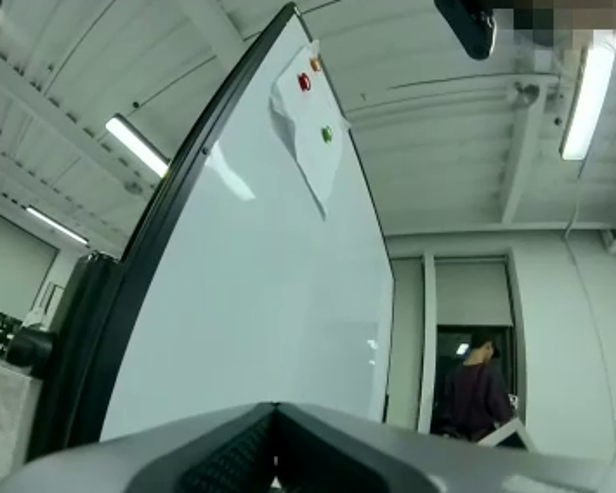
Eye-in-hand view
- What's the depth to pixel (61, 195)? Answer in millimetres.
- 2922 millimetres.
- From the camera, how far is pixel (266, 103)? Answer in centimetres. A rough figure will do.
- 29 centimetres.
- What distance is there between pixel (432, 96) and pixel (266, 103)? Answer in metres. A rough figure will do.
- 1.79 metres.
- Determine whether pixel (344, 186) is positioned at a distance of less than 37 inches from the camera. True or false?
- True.
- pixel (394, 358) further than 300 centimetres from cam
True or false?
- False.
